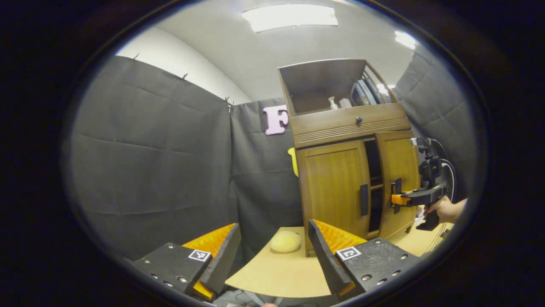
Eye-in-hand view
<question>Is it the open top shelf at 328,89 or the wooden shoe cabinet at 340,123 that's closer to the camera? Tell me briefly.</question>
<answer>The wooden shoe cabinet is closest.</answer>
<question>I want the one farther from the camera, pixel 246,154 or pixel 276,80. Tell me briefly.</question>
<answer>The farther one is pixel 276,80.</answer>
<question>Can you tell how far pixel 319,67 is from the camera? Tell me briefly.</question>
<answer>27 in, roughly.</answer>
